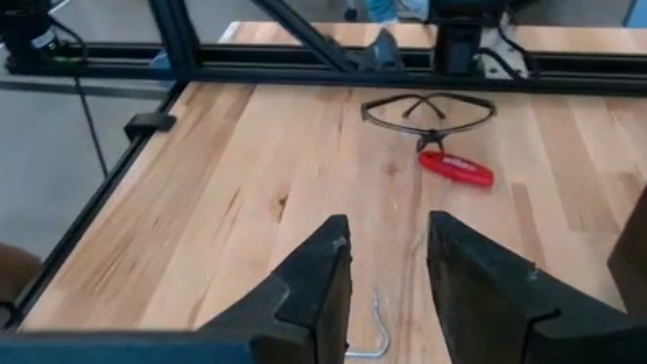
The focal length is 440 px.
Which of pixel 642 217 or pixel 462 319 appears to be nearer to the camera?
pixel 462 319

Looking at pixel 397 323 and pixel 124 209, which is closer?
pixel 397 323

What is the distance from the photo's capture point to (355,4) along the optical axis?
85.73 inches

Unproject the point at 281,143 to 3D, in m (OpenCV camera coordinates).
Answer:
(-0.046, -0.044, 0.503)

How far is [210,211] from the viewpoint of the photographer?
43.8cm

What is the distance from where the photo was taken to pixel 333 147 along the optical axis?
0.491m

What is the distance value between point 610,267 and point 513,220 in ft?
0.280

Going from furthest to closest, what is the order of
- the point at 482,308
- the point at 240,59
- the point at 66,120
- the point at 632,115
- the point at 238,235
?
1. the point at 66,120
2. the point at 240,59
3. the point at 632,115
4. the point at 238,235
5. the point at 482,308

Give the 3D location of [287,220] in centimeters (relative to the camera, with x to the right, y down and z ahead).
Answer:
(-3.4, 3.6, 42.2)

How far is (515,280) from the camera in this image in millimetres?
69

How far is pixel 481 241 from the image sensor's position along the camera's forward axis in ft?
0.281

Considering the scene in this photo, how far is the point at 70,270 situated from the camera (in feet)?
1.311

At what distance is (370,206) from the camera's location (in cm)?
42.6

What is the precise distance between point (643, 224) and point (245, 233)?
0.314m

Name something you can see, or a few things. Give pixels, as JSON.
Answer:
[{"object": "wire hook", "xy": [374, 355]}]

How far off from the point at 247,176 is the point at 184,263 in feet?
0.376

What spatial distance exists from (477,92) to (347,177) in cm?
22.0

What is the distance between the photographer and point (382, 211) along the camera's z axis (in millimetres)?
421
